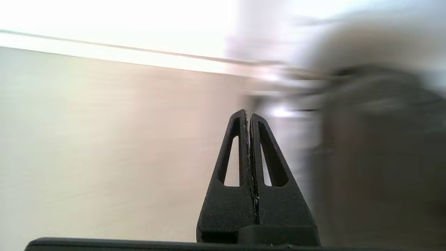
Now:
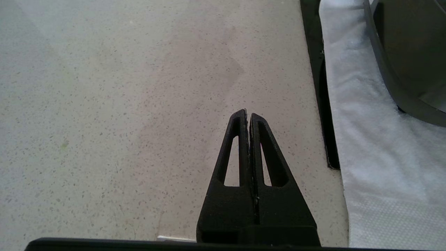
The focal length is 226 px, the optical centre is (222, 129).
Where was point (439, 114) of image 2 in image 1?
out of view
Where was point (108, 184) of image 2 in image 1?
out of view
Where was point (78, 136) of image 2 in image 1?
out of view
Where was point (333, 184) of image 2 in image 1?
out of view
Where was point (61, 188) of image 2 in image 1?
out of view
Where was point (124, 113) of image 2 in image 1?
out of view
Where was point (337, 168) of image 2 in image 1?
out of view
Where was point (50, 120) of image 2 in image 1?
out of view
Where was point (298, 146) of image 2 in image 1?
out of view
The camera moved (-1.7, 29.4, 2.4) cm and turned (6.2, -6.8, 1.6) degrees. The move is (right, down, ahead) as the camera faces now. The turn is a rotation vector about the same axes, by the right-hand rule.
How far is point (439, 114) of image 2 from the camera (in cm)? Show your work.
Match in image 1: out of view, so can't triangulate
Estimated depth ~ 28.7 cm
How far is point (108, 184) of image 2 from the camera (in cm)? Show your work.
Match in image 1: out of view, so can't triangulate
Estimated depth ~ 28.1 cm
